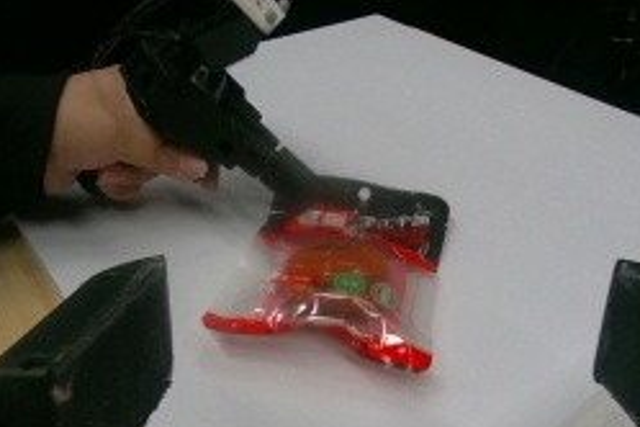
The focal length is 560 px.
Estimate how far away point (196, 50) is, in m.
0.303
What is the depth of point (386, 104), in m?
0.523
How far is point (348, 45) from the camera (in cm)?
64.1
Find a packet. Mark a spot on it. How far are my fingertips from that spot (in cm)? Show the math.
Where the fingertips would meet: at (372, 297), depth ≈ 11.2 cm
Packet: at (337, 271), depth ≈ 31.2 cm
Ahead = object depth - fingertip depth = 31.2 - 11.2 = 20.0 cm
Right of the fingertips ≈ -0.3 cm
Down from the fingertips ≈ -0.3 cm
Distance = sqrt(ahead^2 + right^2 + down^2) = sqrt(20.0^2 + (-0.3)^2 + (-0.3)^2) = 20.0 cm
